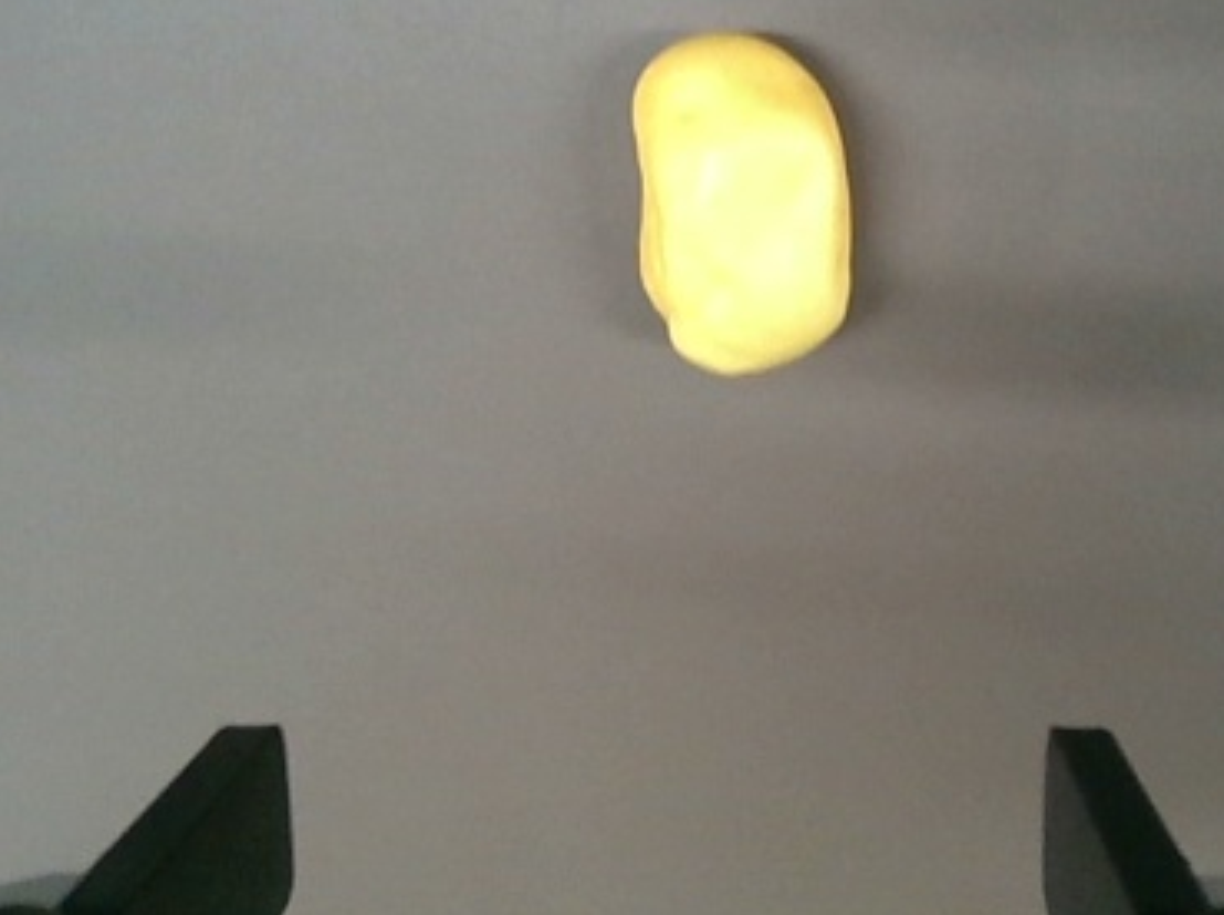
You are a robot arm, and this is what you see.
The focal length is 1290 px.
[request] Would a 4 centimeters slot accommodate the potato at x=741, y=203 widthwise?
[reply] No.
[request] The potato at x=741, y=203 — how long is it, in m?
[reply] 0.088 meters.
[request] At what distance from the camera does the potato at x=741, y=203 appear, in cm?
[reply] 32.1 centimeters.
